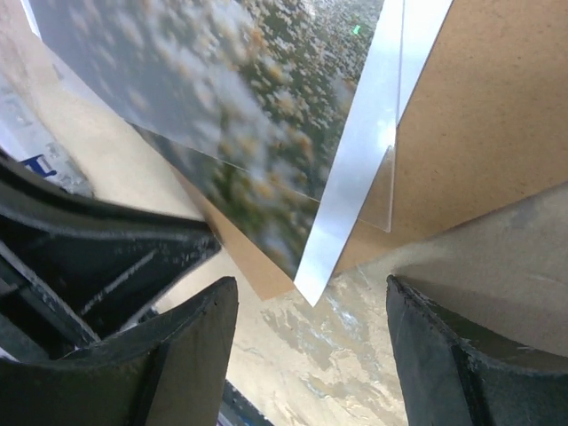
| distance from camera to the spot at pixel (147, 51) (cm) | 19 |
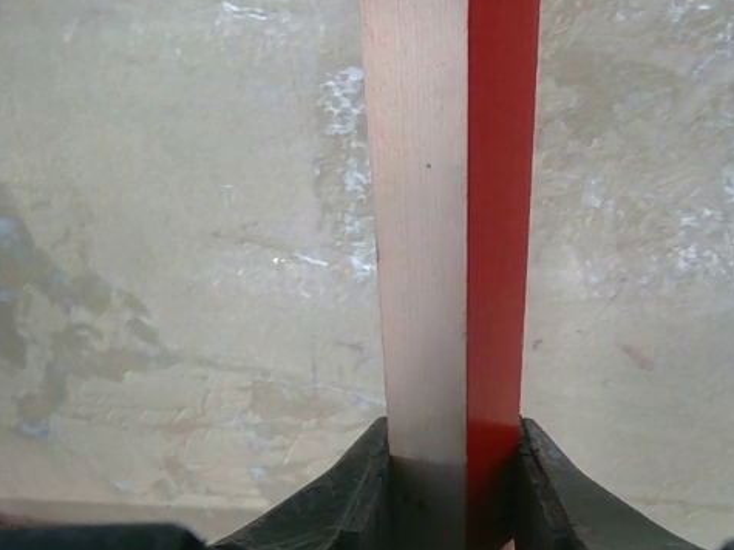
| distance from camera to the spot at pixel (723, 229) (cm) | 20 |
